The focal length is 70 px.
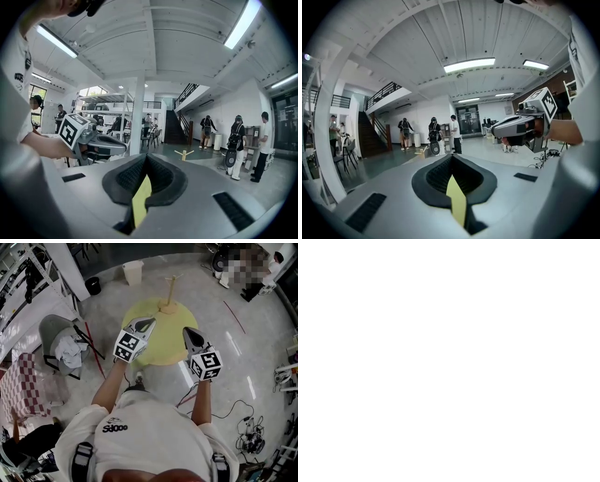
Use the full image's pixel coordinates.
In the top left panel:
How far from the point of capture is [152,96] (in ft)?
22.11

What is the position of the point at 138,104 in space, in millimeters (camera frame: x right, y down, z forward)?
(-284, -385, 1934)

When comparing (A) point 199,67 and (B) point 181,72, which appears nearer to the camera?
(A) point 199,67

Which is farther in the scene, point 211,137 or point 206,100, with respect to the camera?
point 206,100

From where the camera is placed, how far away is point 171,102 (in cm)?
592.1

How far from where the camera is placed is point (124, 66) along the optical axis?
1.84 meters

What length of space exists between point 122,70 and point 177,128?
167.90 inches

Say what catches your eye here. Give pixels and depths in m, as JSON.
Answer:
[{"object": "stand", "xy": [185, 154], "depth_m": 0.438}]

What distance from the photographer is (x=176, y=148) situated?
282.0 centimetres

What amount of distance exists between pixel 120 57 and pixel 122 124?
1.78m

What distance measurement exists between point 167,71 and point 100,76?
91.06 inches

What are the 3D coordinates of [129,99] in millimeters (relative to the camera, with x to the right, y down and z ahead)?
(-543, -527, 1940)

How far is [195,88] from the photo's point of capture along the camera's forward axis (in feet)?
10.63

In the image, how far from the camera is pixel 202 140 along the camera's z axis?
3.02 metres

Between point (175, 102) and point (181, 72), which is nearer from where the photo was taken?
point (181, 72)

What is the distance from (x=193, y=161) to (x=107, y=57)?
3.85 metres

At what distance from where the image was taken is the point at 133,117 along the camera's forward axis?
190.0 centimetres

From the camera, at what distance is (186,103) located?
4.21 meters
